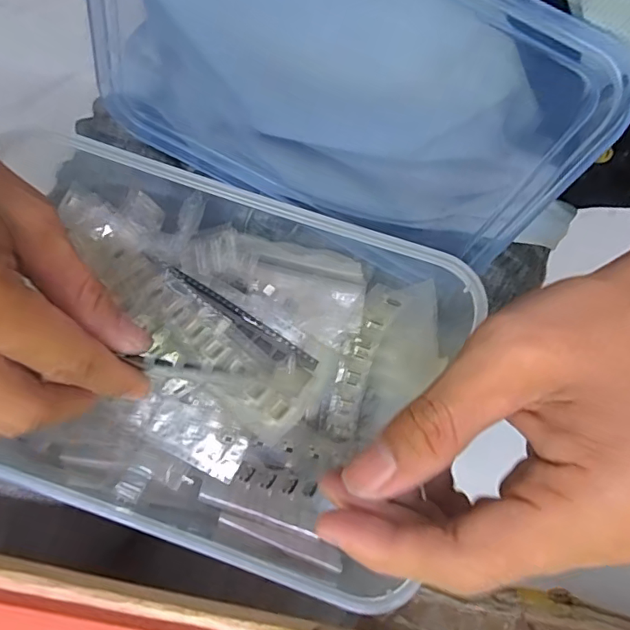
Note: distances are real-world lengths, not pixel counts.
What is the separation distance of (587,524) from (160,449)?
184mm

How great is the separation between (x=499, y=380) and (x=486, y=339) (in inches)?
0.49

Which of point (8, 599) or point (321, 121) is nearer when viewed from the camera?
point (8, 599)

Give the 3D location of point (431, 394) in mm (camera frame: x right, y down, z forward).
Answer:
(35, 24, 156)

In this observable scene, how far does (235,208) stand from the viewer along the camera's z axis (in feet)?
1.122

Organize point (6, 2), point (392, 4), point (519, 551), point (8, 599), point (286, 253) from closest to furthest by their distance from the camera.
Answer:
point (519, 551) → point (8, 599) → point (392, 4) → point (286, 253) → point (6, 2)

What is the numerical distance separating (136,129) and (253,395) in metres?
0.207

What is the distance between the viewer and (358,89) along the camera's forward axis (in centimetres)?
26.8

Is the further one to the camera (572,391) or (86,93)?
(86,93)

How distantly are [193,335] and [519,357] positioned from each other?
0.163 metres

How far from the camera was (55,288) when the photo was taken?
0.177 metres

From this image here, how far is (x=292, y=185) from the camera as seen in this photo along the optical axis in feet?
1.070

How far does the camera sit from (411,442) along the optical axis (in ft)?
0.499

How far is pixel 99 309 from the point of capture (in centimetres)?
18.9

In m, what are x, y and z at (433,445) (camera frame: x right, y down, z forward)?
(0.034, 0.039, 0.150)

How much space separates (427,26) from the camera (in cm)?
23.8

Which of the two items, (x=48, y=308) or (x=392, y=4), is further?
(x=392, y=4)

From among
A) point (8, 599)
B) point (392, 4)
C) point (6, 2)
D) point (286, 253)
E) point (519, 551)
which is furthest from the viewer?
point (6, 2)

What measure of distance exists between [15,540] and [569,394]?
10.83 inches

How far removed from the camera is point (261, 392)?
24.3 centimetres

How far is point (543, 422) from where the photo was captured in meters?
0.148

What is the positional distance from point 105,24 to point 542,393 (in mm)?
285

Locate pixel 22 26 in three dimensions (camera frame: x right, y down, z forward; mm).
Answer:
(-634, -623, 1090)
